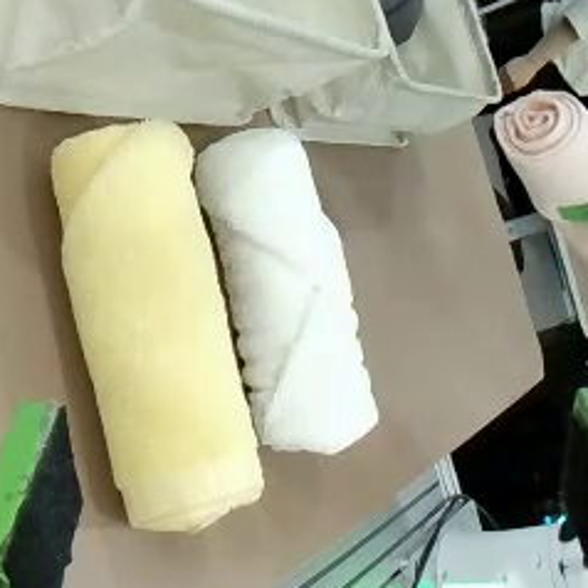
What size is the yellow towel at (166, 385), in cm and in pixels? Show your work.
Actual size ≈ 21.2 cm
Opposite edges: (109, 126), (198, 529)
Apparent size = √((198 − 109)² + (529 − 126)²) = 413 px
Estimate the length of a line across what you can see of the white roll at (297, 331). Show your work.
Actual size ≈ 21.0 cm
Opposite edges: (248, 131), (327, 452)
Apparent size = √((327 − 248)² + (452 − 131)²) = 331 px
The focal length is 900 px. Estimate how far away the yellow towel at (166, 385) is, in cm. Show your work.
Depth = focal length × actual size / apparent size = 900 × 21.2 / 413 = 46.2 cm
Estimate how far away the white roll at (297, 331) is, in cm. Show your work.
Depth = focal length × actual size / apparent size = 900 × 21.0 / 331 = 57.1 cm
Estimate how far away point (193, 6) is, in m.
0.43
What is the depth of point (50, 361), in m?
0.44
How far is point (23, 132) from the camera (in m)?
0.48
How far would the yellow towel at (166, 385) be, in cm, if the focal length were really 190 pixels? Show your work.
Depth = focal length × actual size / apparent size = 190 × 21.2 / 413 = 9.8 cm
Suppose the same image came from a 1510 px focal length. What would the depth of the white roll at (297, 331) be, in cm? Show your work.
Depth = focal length × actual size / apparent size = 1510 × 21.0 / 331 = 95.8 cm
